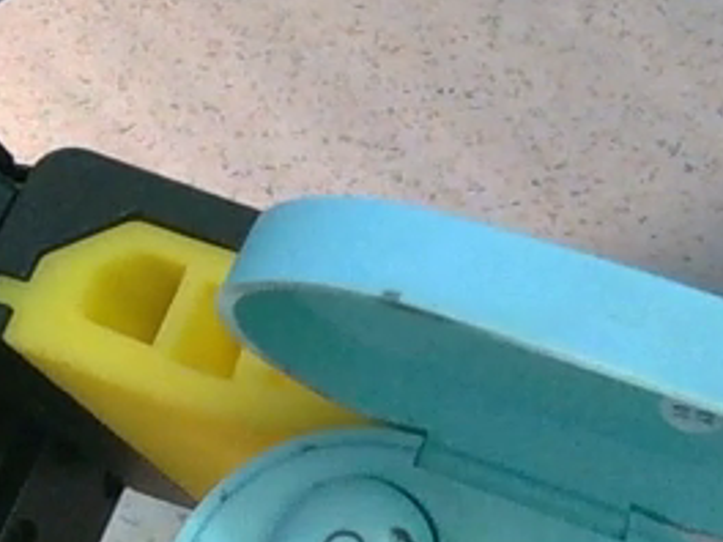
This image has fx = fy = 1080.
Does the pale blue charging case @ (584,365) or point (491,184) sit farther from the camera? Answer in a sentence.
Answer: Point (491,184) is more distant.
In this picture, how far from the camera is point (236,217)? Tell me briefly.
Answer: 12.4 centimeters, roughly.
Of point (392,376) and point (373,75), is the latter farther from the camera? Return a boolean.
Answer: True
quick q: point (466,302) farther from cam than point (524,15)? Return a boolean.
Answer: False
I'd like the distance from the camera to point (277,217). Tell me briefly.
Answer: 8.5 centimeters, roughly.
